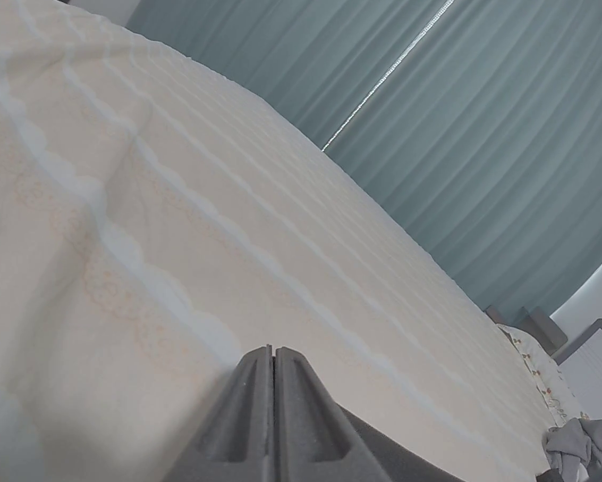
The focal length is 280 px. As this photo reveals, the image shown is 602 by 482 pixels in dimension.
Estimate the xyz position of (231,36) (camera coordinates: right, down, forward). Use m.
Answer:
(-0.368, -1.127, 1.249)

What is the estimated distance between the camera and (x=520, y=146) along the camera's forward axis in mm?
1145

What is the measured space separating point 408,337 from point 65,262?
10.80 inches

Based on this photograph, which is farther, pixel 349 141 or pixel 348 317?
pixel 349 141

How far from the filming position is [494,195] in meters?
1.25

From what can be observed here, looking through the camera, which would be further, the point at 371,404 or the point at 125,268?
the point at 371,404

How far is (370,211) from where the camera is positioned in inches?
29.55

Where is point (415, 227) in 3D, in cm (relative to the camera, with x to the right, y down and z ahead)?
(59.3, -6.3, 138.7)

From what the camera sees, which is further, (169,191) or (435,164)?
(435,164)

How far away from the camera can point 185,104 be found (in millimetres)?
290

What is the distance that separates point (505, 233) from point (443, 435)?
1.50 metres

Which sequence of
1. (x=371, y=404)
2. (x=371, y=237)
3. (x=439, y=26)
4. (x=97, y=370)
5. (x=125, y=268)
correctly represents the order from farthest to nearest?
(x=439, y=26) → (x=371, y=237) → (x=371, y=404) → (x=125, y=268) → (x=97, y=370)

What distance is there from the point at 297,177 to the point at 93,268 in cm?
35.1

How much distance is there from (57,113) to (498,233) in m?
1.68

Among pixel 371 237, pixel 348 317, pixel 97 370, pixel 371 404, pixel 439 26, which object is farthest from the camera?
pixel 439 26

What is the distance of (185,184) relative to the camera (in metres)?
0.17

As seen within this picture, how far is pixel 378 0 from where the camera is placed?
1.05 meters

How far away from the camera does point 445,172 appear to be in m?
1.27

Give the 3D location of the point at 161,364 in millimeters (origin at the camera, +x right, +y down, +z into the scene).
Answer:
(-45, 42, 81)

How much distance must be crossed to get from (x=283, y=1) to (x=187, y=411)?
1.69m

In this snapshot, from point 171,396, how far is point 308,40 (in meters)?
1.54

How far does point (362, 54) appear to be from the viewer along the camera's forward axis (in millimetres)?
1167

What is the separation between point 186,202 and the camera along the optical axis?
0.15 m
